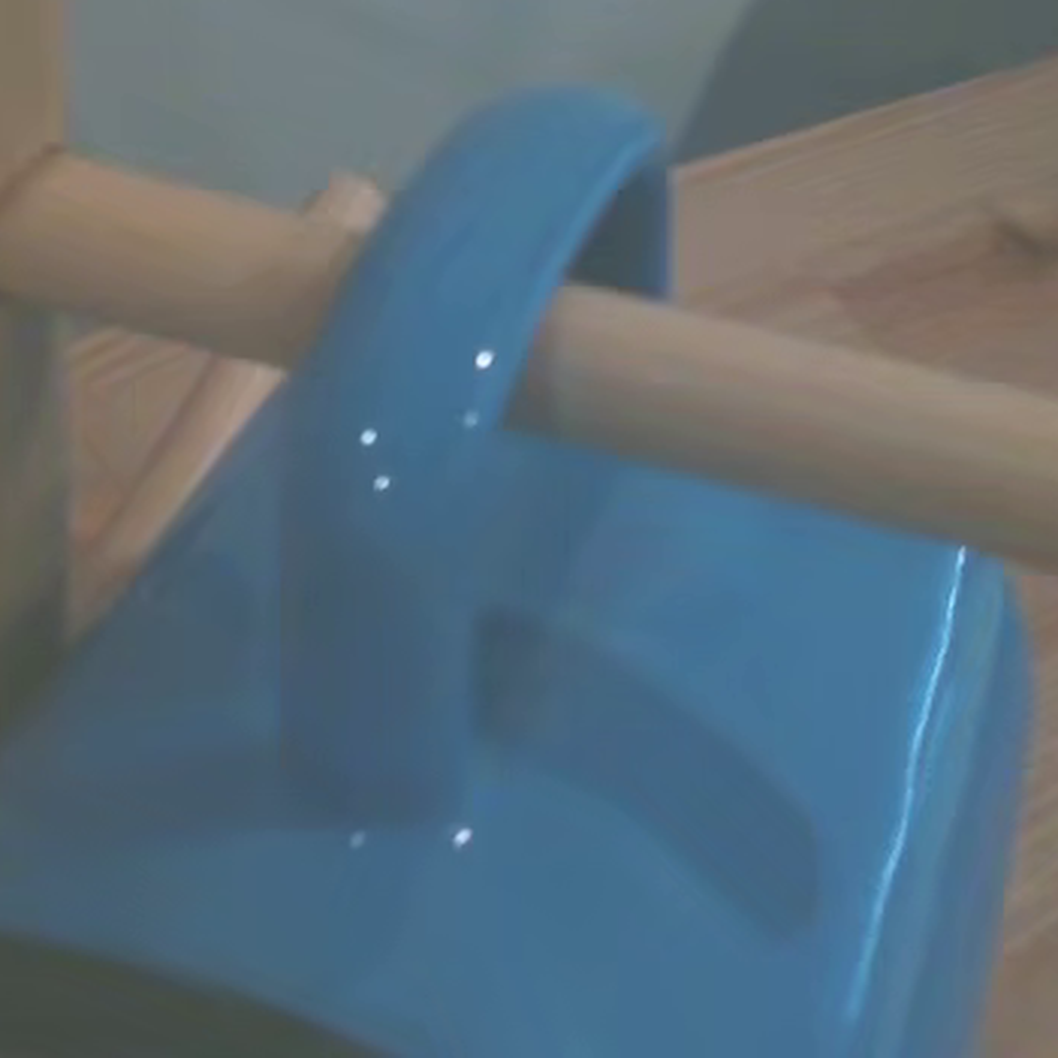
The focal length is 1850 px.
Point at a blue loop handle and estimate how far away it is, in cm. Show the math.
Location: (541, 191)
Edges: (298, 788), (579, 92)
Span in pixels = sqrt((579 - 298)**2 + (788 - 92)**2) = 751 px
True span ~ 4.7 cm
Distance = focal length * true span / span in pixels = 1850 * 4.7 / 751 = 11.6 cm
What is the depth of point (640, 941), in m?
0.11
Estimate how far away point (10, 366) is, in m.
0.12
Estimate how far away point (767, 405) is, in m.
0.10
